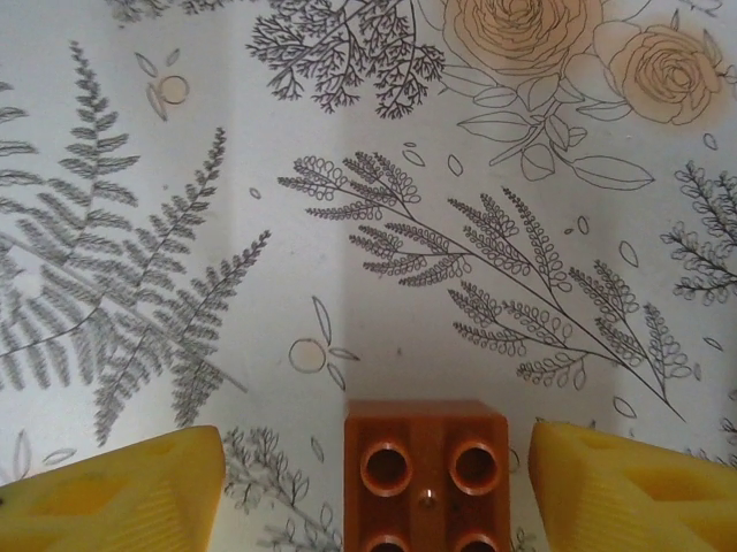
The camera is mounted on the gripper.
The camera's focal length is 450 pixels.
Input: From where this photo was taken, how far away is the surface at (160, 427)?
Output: 102 millimeters
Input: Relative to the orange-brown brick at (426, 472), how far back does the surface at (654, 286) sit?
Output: 25 millimeters
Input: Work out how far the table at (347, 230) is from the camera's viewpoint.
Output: 108 millimeters
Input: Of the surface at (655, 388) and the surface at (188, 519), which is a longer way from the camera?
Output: the surface at (655, 388)
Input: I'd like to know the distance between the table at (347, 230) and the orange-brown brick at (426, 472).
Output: 56 millimeters
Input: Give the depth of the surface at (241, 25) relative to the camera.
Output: 113 millimeters
